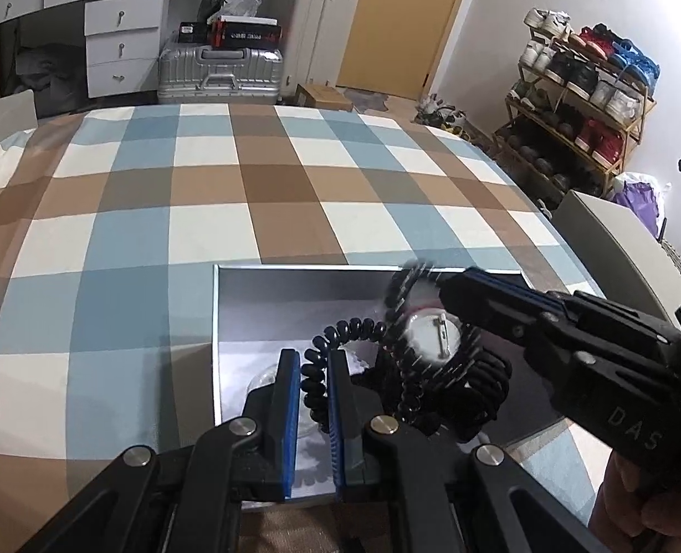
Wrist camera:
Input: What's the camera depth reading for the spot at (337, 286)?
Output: It's 6.5 inches away.
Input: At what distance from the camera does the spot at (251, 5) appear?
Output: I'd estimate 43.1 inches.
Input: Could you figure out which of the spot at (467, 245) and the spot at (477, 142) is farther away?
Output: It would be the spot at (477, 142).
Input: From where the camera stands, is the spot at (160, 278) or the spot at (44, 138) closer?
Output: Pretty sure it's the spot at (160, 278).
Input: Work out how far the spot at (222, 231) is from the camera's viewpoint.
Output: About 9.4 inches.
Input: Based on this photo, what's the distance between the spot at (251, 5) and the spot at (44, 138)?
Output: About 51.9 inches, straight-line.
